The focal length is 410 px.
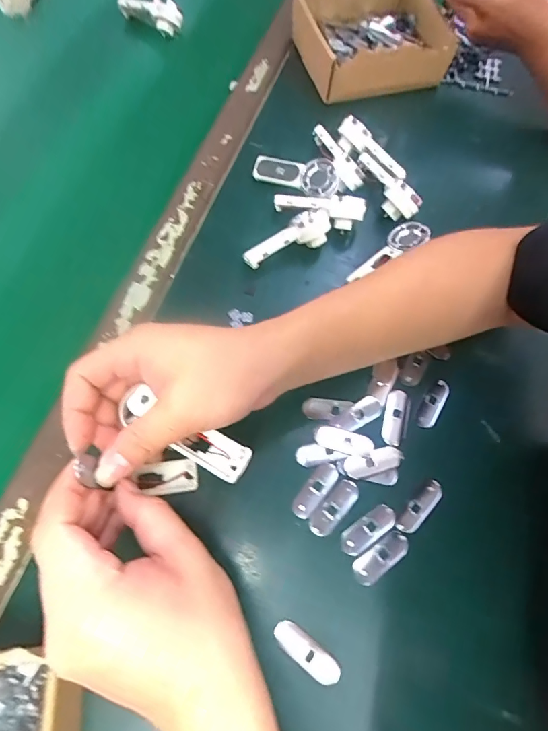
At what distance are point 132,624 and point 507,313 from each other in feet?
1.14

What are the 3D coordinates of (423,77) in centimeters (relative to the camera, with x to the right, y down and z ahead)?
(18.9, -36.4, 52.3)

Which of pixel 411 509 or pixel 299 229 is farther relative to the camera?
pixel 299 229

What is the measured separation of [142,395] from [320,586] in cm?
20.0

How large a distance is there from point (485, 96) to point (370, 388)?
1.461 feet

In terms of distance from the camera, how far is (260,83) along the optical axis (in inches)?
20.19

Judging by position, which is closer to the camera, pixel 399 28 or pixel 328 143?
pixel 328 143

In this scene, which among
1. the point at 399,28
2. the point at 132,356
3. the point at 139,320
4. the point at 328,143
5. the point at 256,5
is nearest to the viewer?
the point at 132,356

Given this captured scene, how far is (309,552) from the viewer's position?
1.074ft

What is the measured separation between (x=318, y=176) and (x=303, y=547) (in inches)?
14.13

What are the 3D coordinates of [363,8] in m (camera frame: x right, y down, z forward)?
(0.116, -0.459, 0.532)

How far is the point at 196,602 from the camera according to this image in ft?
0.68

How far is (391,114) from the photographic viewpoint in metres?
0.54

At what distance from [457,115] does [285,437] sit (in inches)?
19.82

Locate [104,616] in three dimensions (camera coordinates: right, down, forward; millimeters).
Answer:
(-75, 111, 182)

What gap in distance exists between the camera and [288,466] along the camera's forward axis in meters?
0.35

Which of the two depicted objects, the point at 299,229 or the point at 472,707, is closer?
the point at 472,707

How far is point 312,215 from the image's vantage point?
1.356ft

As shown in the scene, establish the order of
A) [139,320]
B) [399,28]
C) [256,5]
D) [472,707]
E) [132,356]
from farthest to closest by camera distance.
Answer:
[256,5], [399,28], [139,320], [472,707], [132,356]

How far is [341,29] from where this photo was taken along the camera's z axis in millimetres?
517

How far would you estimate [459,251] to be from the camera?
336mm

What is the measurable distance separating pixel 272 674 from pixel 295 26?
673mm

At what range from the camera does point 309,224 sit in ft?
1.34
